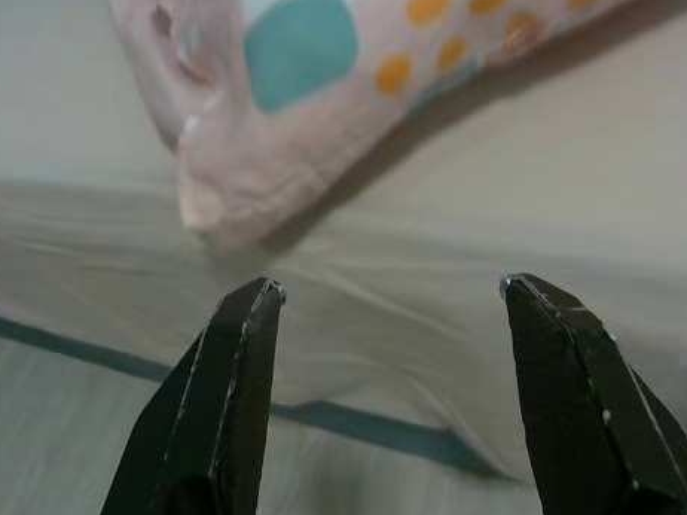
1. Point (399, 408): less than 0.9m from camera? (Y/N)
Y.
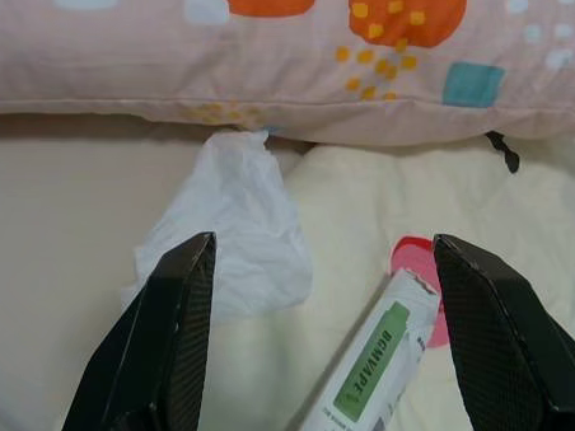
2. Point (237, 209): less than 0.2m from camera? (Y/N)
N.
